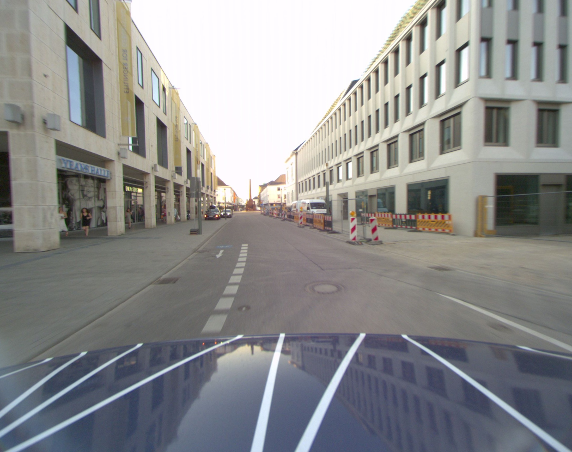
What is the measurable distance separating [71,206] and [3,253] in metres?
6.37

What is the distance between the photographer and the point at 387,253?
870 centimetres

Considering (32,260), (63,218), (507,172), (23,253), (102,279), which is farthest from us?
(63,218)

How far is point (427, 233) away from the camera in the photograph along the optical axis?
13618 mm

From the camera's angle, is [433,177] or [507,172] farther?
[433,177]

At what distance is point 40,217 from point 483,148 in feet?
61.2

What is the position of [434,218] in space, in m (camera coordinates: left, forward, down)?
(-7.97, 12.86, -0.42)

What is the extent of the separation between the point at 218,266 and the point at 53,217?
23.4 feet

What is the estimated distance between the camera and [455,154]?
40.3 ft

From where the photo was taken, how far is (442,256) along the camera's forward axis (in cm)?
800

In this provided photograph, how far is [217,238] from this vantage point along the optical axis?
1353cm

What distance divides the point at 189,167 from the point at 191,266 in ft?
90.1

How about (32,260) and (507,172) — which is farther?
(507,172)

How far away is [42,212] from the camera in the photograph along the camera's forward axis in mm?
8417

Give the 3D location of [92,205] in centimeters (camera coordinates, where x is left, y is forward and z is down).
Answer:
(1338, 1623, -148)

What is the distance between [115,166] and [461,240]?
18.2 meters

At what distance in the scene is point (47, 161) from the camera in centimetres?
862

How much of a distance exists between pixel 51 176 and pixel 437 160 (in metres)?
18.1

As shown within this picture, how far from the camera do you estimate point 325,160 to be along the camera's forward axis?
32.2 metres

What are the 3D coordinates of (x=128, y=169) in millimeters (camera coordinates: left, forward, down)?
(10344, 15290, -3723)

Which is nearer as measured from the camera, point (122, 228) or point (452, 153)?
point (452, 153)

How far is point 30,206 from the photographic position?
8.14m

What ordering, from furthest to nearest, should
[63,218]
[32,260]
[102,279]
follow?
[63,218]
[32,260]
[102,279]
